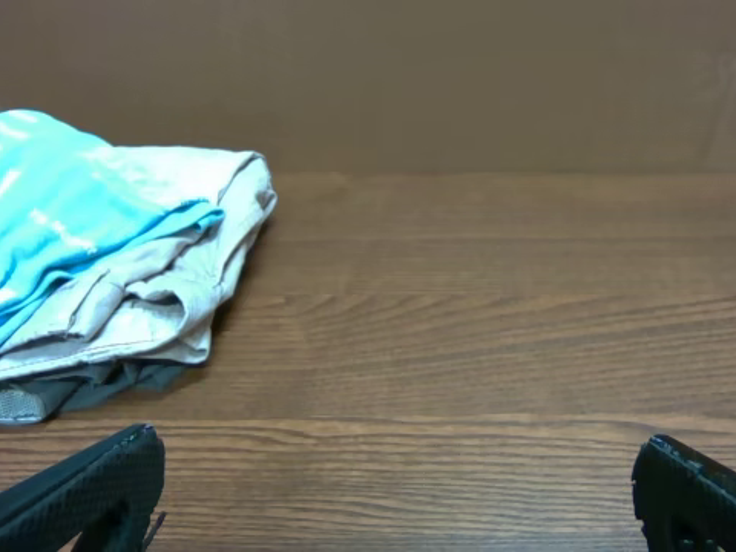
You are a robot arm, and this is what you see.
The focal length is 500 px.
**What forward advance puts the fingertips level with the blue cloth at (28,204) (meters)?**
Approximately 0.243 meters.

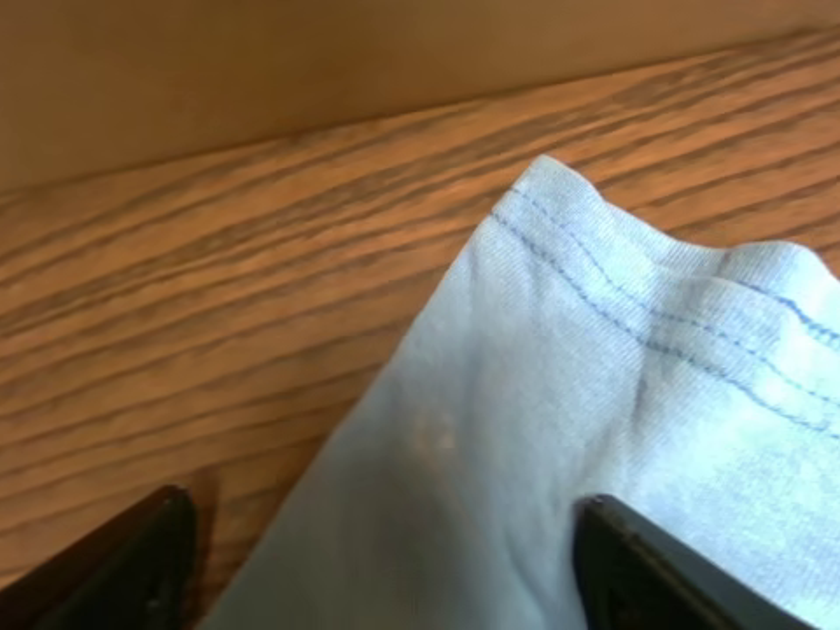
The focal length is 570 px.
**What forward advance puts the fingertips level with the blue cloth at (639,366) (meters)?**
Approximately 0.023 meters.

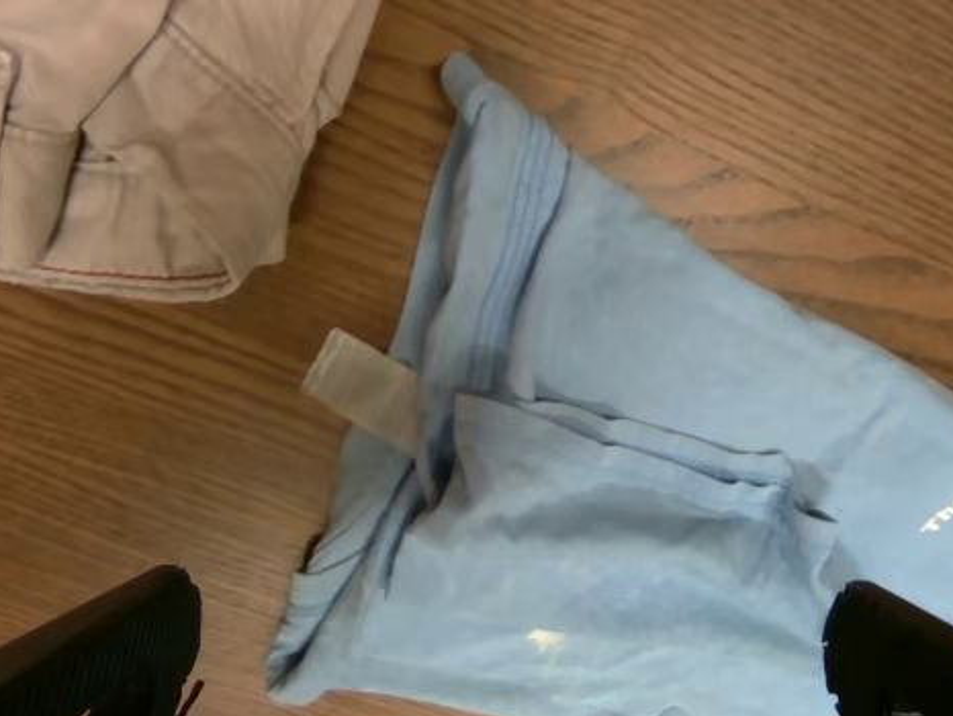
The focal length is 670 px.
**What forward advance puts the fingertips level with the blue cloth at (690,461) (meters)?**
Approximately 0.138 meters.

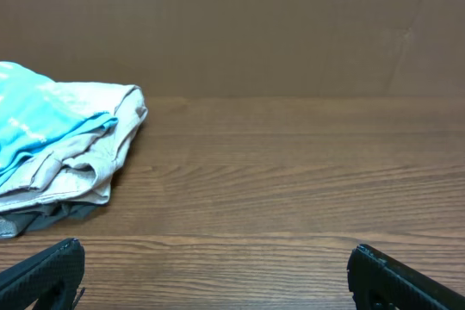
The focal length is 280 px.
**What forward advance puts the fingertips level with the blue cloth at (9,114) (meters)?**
Approximately 0.244 meters.

